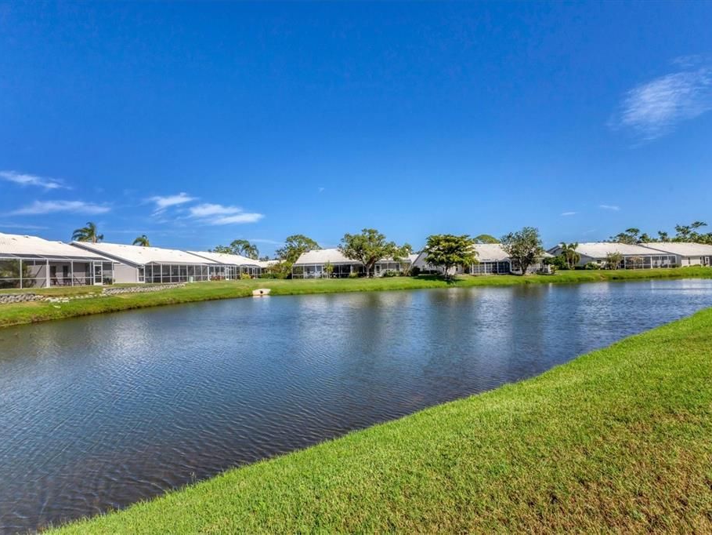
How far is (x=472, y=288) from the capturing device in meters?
48.7

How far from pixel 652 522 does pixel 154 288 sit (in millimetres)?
43201

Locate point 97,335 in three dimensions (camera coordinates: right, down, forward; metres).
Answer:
(-12.88, 3.39, 19.92)

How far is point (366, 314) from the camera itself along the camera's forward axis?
26.4 metres

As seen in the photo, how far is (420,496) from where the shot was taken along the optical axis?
426 cm

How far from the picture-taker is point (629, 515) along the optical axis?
12.0 feet

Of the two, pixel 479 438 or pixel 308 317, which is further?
pixel 308 317

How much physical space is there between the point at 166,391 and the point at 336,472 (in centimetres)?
787

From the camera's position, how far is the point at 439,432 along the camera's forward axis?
238 inches

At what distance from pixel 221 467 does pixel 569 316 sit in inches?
815

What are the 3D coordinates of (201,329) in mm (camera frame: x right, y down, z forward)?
(-8345, 3338, 21702)

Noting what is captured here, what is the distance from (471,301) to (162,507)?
30.0 meters

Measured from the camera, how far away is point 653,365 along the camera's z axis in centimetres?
823

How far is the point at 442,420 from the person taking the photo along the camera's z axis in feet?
22.2

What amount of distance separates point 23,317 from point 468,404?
27.3 meters

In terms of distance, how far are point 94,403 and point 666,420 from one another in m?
11.9

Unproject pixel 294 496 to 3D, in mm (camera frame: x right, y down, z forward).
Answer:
(-714, 2628, 4635)

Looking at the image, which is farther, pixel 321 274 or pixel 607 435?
pixel 321 274

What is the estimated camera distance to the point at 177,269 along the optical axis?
5155 centimetres

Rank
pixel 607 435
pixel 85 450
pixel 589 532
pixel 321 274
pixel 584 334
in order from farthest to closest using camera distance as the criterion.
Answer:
pixel 321 274 → pixel 584 334 → pixel 85 450 → pixel 607 435 → pixel 589 532

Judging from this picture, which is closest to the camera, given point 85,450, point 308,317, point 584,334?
point 85,450

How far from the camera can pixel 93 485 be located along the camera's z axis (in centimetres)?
650

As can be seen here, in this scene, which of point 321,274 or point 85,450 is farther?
point 321,274
